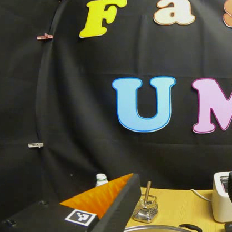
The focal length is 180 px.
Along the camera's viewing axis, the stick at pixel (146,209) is 55.1 cm out.
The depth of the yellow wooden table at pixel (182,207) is 60.5 cm.
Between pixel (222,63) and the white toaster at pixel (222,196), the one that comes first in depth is the white toaster at pixel (222,196).
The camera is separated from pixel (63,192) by 100.5 cm.
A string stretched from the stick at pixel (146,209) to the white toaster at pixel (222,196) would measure 26.7 cm.
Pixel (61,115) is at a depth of 103.4 cm.
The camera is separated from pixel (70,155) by 101.4 cm.
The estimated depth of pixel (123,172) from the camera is 93.7 cm.
